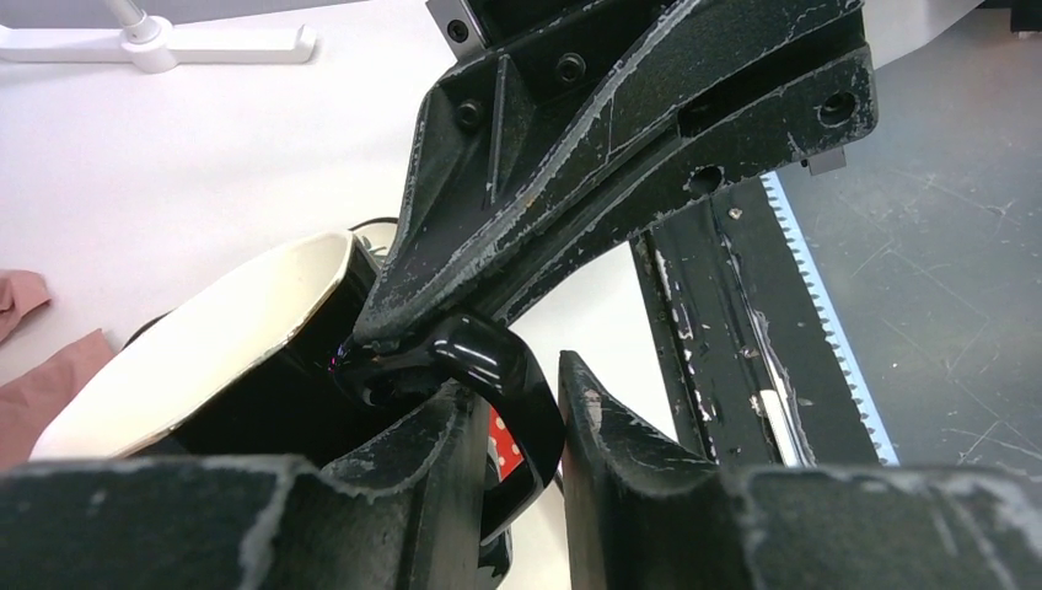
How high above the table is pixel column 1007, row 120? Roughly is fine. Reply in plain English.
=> Its height is 0.00 metres.
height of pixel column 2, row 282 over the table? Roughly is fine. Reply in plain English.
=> It's 0.02 metres up.
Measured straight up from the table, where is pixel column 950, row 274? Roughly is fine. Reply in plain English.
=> Its height is 0.00 metres.
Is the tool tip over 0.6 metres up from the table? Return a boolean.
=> false
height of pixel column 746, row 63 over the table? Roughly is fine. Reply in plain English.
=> Its height is 0.31 metres.
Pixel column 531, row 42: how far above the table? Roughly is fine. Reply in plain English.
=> It's 0.30 metres up.
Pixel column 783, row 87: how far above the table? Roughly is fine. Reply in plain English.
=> It's 0.31 metres up.
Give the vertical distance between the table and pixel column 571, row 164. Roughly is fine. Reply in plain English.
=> Its height is 0.31 metres.
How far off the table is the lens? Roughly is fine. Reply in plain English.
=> It's 0.39 metres up.
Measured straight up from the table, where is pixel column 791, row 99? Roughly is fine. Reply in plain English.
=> Its height is 0.30 metres.
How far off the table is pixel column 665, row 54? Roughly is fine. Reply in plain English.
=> Its height is 0.32 metres.
